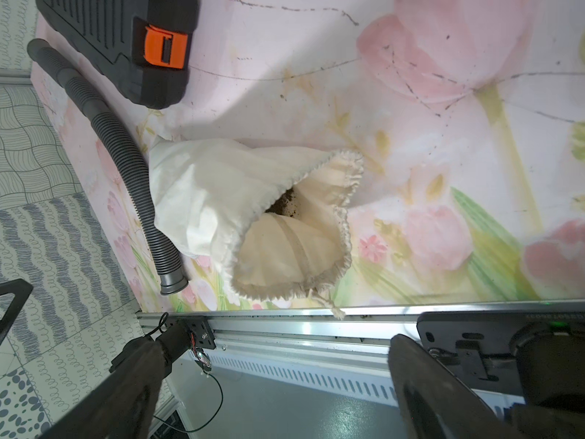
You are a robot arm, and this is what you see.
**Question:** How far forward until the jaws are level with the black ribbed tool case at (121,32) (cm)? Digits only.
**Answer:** 26.1

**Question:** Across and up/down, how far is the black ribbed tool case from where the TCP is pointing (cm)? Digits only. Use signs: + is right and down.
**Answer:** (-17.1, -13.4)

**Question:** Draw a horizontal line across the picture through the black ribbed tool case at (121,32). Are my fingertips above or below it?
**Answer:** below

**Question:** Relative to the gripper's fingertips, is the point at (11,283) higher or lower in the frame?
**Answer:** higher

